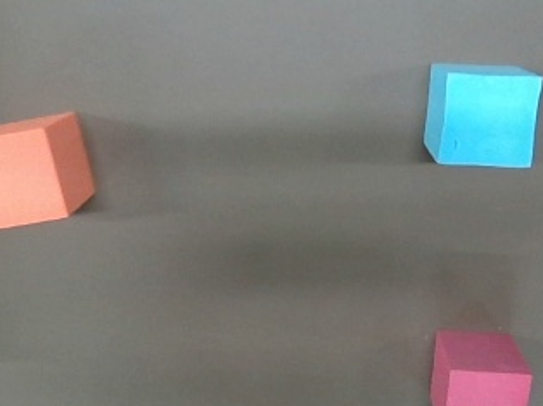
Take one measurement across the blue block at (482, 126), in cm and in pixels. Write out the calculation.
True span ≈ 6.3 cm
Opposite edges: (481, 164), (485, 66)
Span in the image = √((485 − 481)² + (164 − 66)²) = 98 px
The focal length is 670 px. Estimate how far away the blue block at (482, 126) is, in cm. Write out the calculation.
Distance = focal length × true span / span in the image = 670 × 6.3 / 98 = 43.1 cm
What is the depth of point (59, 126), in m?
0.46
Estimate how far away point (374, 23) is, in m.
0.46
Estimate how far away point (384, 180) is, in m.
0.49
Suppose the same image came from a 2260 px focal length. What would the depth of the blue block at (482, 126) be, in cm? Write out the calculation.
Distance = focal length × true span / span in the image = 2260 × 6.3 / 98 = 145.3 cm
